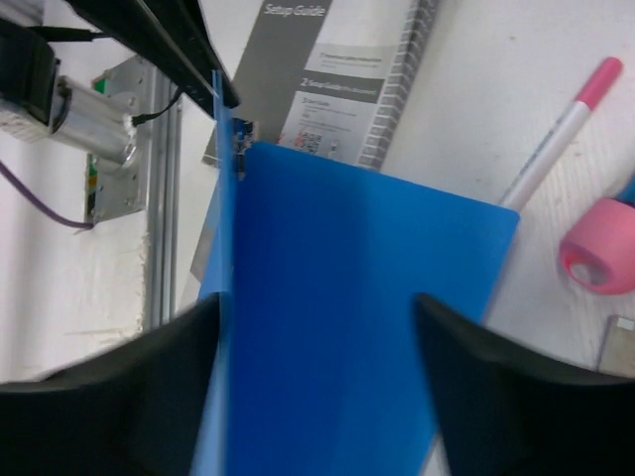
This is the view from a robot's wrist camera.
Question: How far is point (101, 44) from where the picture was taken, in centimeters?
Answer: 52.0 cm

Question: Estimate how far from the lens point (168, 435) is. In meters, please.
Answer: 0.083 m

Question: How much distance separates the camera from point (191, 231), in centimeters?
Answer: 38.7 cm

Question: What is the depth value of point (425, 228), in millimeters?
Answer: 237 mm

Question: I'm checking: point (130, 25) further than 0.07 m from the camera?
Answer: Yes

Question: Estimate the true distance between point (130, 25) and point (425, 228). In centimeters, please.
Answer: 17.9 cm

